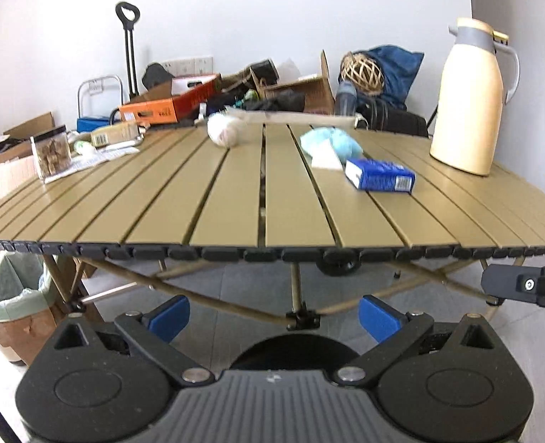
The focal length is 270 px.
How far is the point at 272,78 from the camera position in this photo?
0.975m

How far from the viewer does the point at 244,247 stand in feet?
0.659

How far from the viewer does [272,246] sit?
0.660 ft

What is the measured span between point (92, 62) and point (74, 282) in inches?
49.12

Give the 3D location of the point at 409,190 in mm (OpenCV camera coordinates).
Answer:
(169, -40, 296)

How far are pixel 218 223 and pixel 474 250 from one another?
0.243 m

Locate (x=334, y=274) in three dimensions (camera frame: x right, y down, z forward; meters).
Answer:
(0.213, 0.181, 0.885)

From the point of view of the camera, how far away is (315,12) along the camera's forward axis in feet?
3.058

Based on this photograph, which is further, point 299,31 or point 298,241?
point 299,31

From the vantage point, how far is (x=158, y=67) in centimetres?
99.1

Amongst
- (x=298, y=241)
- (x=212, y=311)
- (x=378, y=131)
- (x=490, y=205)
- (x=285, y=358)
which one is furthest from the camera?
(x=212, y=311)

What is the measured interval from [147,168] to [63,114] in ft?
4.359

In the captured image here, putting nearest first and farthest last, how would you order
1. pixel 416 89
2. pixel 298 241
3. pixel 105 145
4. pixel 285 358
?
1. pixel 298 241
2. pixel 285 358
3. pixel 105 145
4. pixel 416 89

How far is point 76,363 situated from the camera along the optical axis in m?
0.050

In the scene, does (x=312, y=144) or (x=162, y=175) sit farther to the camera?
(x=312, y=144)

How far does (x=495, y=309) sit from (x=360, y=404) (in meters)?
0.552

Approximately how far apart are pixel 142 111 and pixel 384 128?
71.4 cm

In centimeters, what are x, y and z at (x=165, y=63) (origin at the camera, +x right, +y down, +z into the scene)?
(-51.2, -75.7, 103.6)

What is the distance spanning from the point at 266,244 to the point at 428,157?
0.443m

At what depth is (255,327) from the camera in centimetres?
71.5

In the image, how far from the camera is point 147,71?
3.226 feet

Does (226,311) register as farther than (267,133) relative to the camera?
No

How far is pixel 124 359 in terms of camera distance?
58 millimetres
